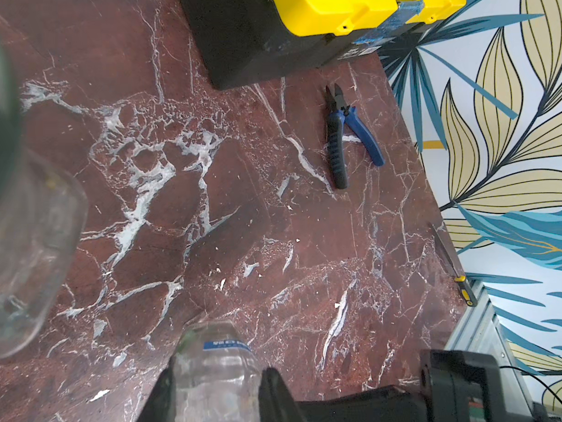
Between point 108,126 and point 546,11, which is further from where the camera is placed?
point 546,11

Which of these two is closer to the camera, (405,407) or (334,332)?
(405,407)

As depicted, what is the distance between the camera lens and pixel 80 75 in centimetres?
25.6

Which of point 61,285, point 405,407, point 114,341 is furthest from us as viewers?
point 114,341

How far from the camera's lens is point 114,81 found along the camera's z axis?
0.28m

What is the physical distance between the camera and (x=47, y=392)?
0.21 metres

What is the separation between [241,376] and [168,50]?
33.4 centimetres

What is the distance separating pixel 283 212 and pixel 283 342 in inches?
5.71

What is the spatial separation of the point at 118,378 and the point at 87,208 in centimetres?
13.9

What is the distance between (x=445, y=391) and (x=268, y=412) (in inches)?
4.49

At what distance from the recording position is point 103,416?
231mm

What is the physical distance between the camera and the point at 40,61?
234 millimetres

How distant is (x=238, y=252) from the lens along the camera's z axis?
34.6 centimetres

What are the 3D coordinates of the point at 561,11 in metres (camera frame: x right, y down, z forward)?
(0.381, -0.263, 0.517)

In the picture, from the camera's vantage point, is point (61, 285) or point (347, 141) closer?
point (61, 285)

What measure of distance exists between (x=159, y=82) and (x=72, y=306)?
22.4cm

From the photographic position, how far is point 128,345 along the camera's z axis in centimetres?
25.2

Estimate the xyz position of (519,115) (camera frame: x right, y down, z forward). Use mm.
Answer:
(377, -147, 592)

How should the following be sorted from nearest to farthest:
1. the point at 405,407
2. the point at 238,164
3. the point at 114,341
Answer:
1. the point at 405,407
2. the point at 114,341
3. the point at 238,164

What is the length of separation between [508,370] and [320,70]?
683mm

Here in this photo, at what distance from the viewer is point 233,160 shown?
0.36m

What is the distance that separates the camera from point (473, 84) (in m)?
0.61

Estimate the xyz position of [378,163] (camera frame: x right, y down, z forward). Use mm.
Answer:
(153, -75, 554)
